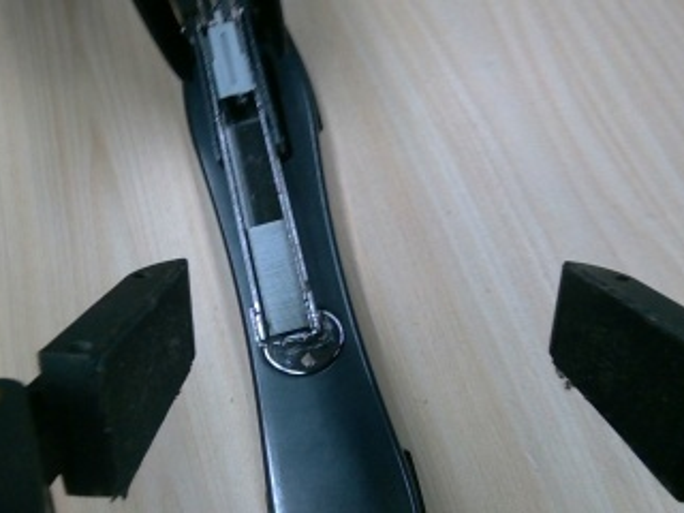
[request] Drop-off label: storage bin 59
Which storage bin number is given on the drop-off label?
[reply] Bin 59
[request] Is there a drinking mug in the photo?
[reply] No, there is no drinking mug in the photo.
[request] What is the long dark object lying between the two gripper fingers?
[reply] An open stapler
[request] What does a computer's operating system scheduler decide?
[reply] It decides which process or thread runs on the processor and when.
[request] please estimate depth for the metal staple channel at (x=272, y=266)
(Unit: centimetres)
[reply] Looks like 14.0 centimetres.
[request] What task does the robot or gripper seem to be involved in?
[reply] It seems to be working with an opened stapler, perhaps loading staples or closing it.
